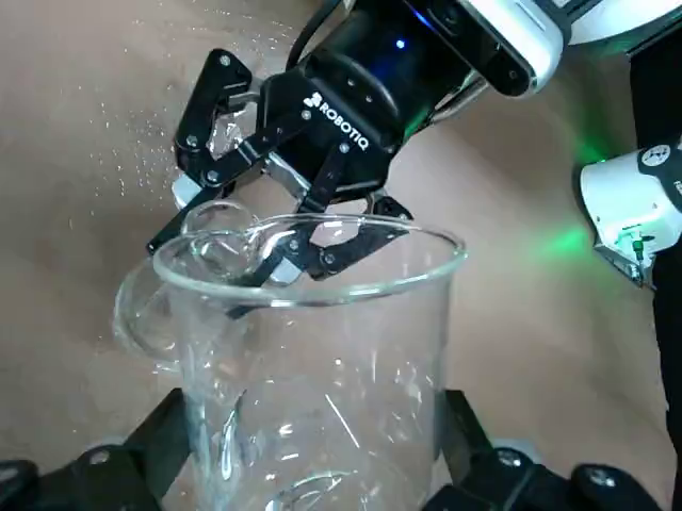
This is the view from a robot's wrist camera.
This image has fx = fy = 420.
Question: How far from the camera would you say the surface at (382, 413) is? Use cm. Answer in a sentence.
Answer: The surface at (382, 413) is at a depth of 16.4 cm.

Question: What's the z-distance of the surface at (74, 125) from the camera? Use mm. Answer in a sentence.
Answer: In this image, the depth of the surface at (74, 125) is roughly 294 mm.

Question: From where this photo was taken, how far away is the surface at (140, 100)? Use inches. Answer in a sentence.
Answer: From the viewpoint of this photo, the surface at (140, 100) is 12.8 in away.

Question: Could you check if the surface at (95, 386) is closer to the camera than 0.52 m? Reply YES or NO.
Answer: YES.

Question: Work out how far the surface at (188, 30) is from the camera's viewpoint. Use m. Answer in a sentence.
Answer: From the lens, the surface at (188, 30) is about 0.368 m away.

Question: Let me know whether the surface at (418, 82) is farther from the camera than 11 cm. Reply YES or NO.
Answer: YES.

